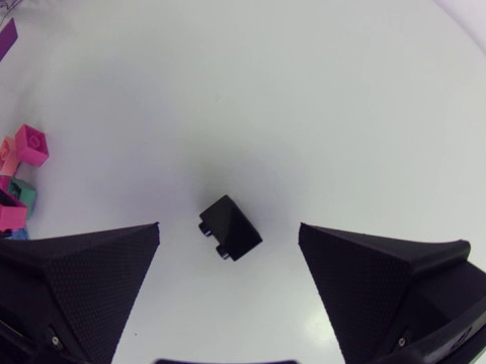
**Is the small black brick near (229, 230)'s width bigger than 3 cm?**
No

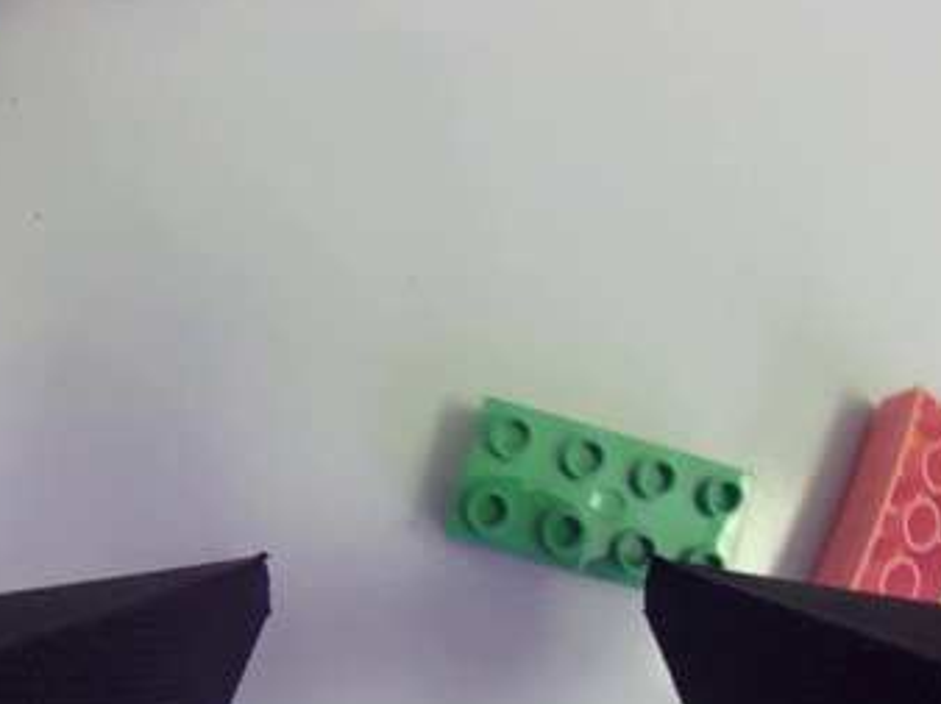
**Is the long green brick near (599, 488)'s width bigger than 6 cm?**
No

